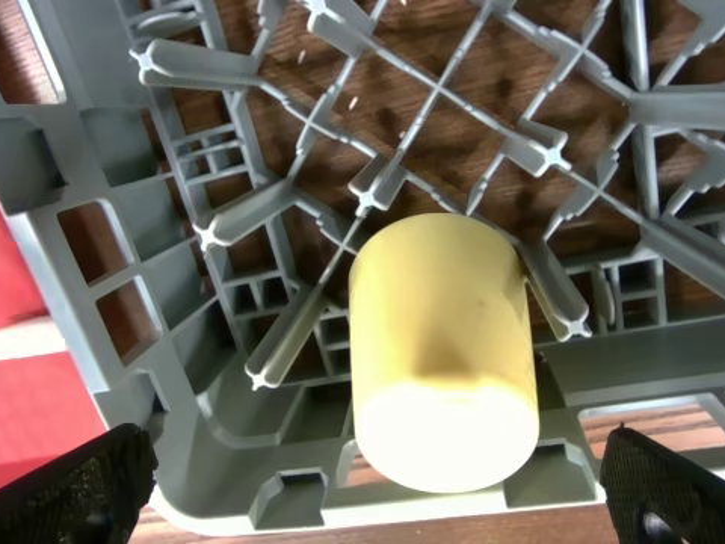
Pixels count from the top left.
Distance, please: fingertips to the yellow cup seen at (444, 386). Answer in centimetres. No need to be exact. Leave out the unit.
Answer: 5
